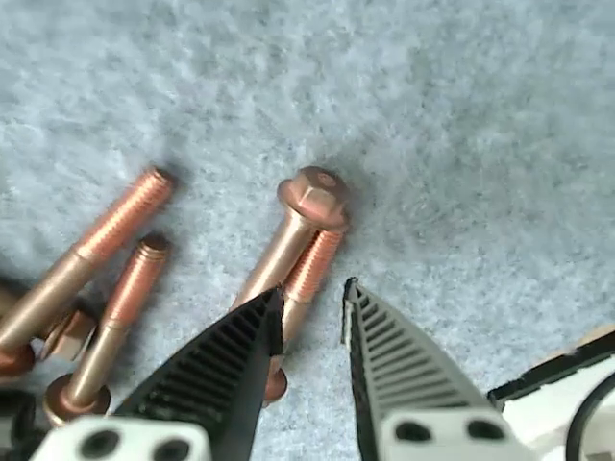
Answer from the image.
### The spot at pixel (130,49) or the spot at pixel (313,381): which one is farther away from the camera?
The spot at pixel (313,381).

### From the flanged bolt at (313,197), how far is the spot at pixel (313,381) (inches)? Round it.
Roughly 3 inches.

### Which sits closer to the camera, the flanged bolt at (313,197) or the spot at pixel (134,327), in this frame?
The flanged bolt at (313,197).

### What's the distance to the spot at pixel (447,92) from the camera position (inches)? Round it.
Roughly 4 inches.

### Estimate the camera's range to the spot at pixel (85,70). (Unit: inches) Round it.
Roughly 4 inches.

